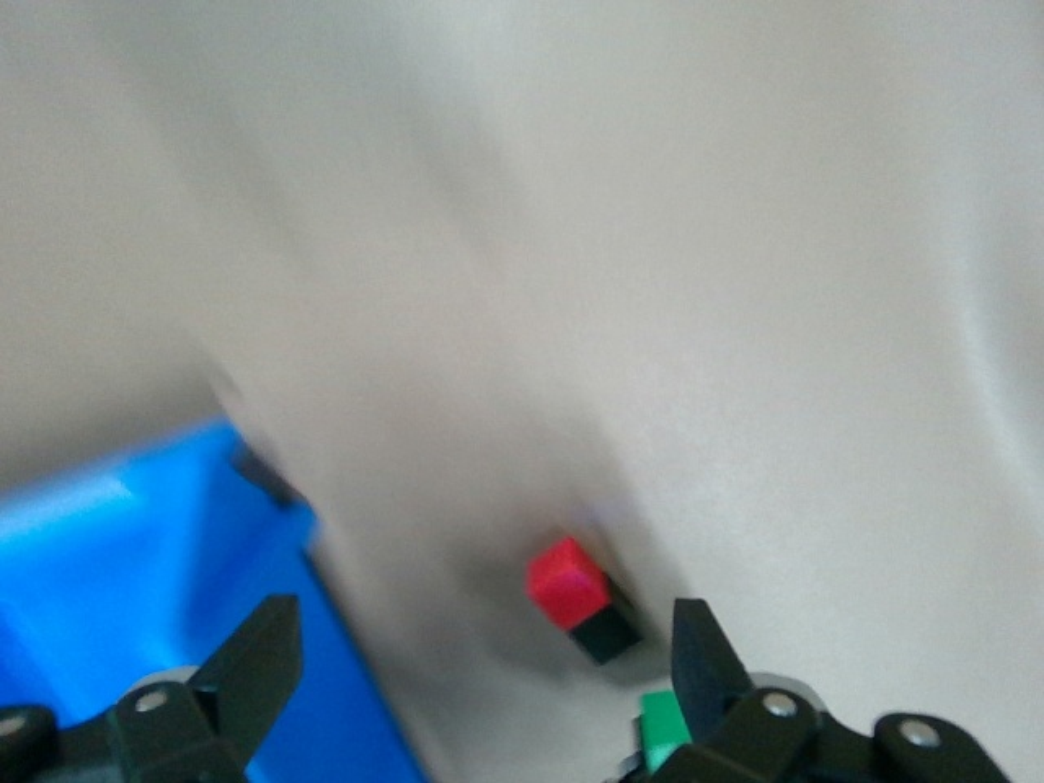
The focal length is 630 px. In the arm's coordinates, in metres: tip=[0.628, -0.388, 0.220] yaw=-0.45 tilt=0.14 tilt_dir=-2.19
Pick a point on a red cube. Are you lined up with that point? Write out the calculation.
Red cube: pixel (565, 584)
Where the gripper would land: (518, 417)
Error right in the image ≈ 0.027 m
Error up in the image ≈ -0.085 m
Image right, in the arm's axes = (cos(yaw), sin(yaw)) = (cos(-0.45), sin(-0.45)) = (0.900, -0.435)
Image up, in the arm's axes = (-sin(yaw), cos(yaw)) = (0.435, 0.900)
Move = error right * image right + error up * image up = 0.027 * (0.900, -0.435) + (-0.085) * (0.435, 0.900) = (-0.013, -0.088) m
New position = tip + move = (0.628, -0.388) + (-0.013, -0.088) = (0.615, -0.476) m
Distance to move = sqrt((-0.013)^2 + (-0.088)^2) = 0.089 m
Lined up (within 0.02 m)? 0.089 >= 0.02, so no
